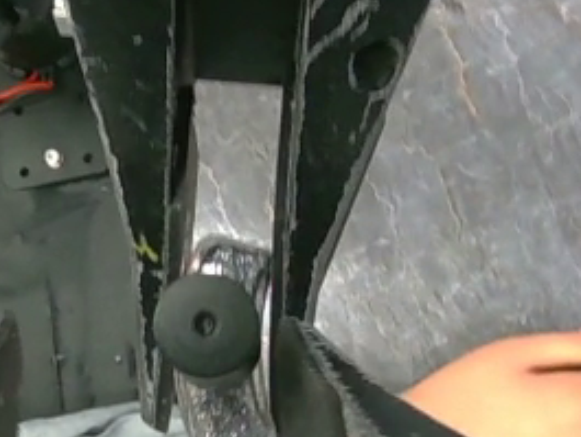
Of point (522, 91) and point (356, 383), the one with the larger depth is point (522, 91).
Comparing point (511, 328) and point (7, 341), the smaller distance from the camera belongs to point (7, 341).
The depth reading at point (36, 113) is 50 cm.
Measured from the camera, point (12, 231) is 49 cm away.
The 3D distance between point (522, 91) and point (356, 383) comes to 40 cm.
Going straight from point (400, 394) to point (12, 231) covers 24 cm.
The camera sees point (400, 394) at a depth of 46 cm.
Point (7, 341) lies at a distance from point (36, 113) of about 40 cm.
